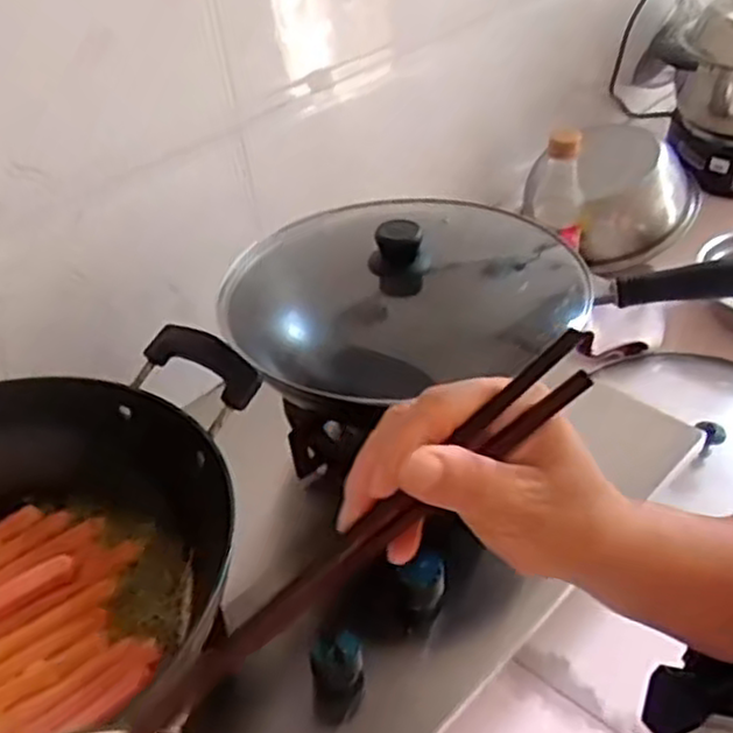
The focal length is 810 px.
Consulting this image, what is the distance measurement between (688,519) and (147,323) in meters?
0.686

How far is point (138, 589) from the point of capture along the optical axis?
1.919 feet

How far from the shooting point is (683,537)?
13.60 inches

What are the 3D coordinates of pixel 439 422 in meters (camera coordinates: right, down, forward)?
(0.027, 0.021, 0.295)

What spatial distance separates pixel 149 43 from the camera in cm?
87.2

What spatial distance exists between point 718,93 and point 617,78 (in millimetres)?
230

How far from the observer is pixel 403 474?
0.924ft

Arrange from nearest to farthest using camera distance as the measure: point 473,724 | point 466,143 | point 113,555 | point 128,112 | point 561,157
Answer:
point 113,555 < point 473,724 < point 128,112 < point 561,157 < point 466,143

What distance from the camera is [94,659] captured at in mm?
535

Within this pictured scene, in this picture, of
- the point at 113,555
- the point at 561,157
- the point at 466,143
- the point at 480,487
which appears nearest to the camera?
the point at 480,487

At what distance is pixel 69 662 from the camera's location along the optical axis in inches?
21.27

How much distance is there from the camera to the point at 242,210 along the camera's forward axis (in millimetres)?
1013

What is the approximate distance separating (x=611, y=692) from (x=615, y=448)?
0.239 metres

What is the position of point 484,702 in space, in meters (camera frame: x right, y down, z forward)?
(0.102, 0.292, 0.689)

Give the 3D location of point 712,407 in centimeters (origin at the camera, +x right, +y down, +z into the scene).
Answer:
(43.5, 5.1, 100.0)

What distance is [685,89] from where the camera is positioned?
1485 mm

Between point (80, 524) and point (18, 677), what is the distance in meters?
0.124

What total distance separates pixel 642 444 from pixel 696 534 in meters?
0.467

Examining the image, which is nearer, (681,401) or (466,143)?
(681,401)

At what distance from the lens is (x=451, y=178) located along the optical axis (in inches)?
59.33

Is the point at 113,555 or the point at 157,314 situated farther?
the point at 157,314

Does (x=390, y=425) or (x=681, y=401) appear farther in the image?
(x=681, y=401)

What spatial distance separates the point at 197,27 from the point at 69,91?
0.181 metres
